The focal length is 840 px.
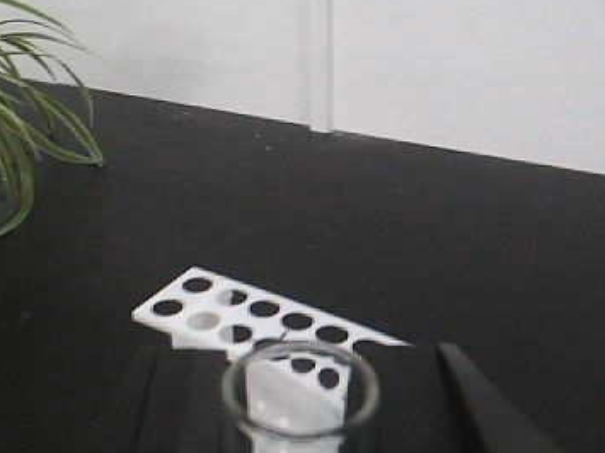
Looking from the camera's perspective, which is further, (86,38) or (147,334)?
(86,38)

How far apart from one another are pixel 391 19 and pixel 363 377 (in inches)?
36.30

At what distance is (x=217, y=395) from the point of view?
10.4 centimetres

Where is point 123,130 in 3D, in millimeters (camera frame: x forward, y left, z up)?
(1103, 236, 127)

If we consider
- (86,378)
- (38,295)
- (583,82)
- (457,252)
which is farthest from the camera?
(583,82)

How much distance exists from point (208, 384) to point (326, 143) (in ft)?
3.147

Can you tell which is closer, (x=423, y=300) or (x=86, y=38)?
(x=423, y=300)

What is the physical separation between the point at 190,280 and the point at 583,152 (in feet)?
1.783

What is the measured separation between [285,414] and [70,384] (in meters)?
0.609

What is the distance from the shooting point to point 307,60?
3.477 ft

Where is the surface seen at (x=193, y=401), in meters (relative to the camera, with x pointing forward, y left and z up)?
(0.103, 0.013, -0.021)

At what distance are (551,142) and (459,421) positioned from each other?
3.046 feet

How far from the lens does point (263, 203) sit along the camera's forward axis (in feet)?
3.033

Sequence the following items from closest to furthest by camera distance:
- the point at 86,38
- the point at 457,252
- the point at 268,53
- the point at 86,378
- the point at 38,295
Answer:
the point at 86,378, the point at 38,295, the point at 457,252, the point at 268,53, the point at 86,38

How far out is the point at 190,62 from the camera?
1.140 meters

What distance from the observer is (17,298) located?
0.774 meters

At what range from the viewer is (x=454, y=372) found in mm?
108

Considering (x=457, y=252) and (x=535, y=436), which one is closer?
(x=535, y=436)

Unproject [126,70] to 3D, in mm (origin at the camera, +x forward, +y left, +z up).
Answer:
(1195, 252, 224)

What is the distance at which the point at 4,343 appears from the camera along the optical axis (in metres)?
0.718

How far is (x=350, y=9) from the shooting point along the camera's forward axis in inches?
39.42

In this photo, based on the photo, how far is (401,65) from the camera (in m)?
1.010

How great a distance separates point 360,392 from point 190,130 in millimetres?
1018
